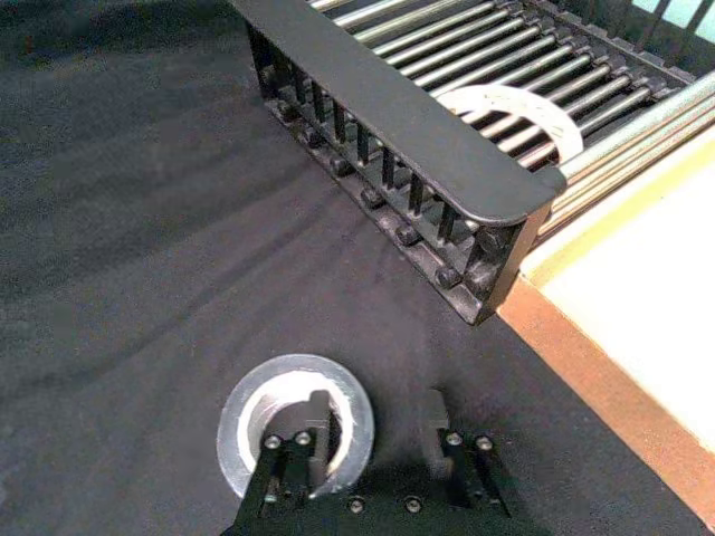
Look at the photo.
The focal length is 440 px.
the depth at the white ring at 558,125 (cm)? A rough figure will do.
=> Looks like 26 centimetres.
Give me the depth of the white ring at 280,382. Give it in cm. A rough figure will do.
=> The white ring at 280,382 sits about 18 centimetres away.
